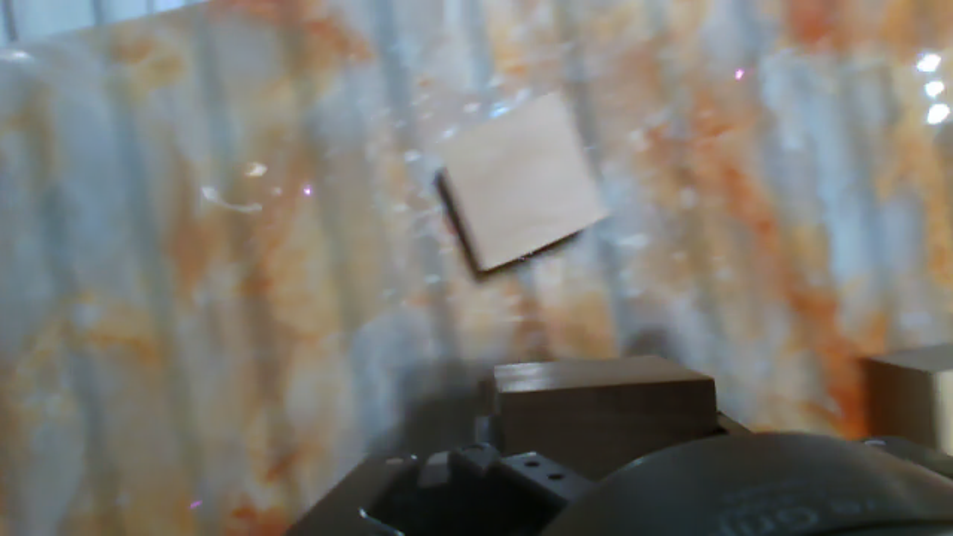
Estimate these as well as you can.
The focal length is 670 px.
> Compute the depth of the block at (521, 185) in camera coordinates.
approximately 0.284 m
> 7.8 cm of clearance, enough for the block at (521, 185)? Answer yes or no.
yes
